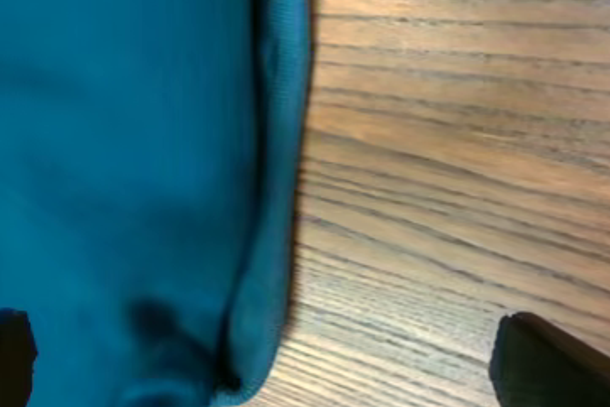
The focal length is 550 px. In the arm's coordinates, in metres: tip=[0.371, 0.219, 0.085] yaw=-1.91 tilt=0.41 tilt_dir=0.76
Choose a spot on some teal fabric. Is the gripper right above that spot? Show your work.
Teal fabric: pixel (48, 29)
Going straight down, the gripper lands at: (365, 182)
Offset right in the picture ≈ -0.100 m
Offset up in the picture ≈ 0.048 m
Picture right, in the arm's axes = (cos(yaw), sin(yaw)) = (cos(-1.91), sin(-1.91)) = (-0.333, -0.943)
Picture up, in the arm's axes = (-sin(yaw), cos(yaw)) = (0.943, -0.333)
Move = offset right · picture right + offset up · picture up = -0.100 · (-0.333, -0.943) + 0.048 · (0.943, -0.333) = (0.079, 0.078) m
New position = tip + move = (0.371, 0.219) + (0.079, 0.078) = (0.450, 0.297) m
Distance to move = √(0.079² + 0.078²) = 0.111 m
Lined up (within 0.02 m)? 0.111 ≥ 0.02, so no
